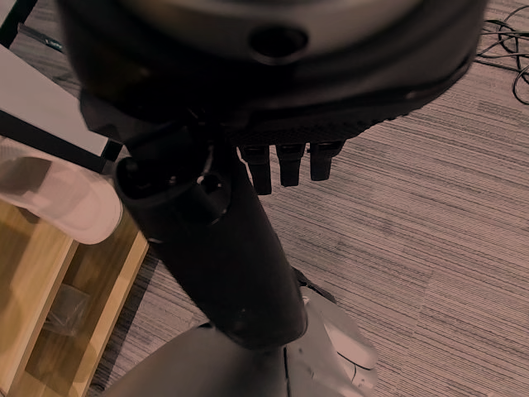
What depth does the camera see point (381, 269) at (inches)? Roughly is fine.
22

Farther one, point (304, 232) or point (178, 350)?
point (304, 232)

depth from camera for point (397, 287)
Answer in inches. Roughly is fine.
21

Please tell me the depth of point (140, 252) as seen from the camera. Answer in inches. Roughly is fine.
21

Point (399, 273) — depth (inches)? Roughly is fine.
21

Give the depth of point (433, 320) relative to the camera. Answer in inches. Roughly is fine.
20

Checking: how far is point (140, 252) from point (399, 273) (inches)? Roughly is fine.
22

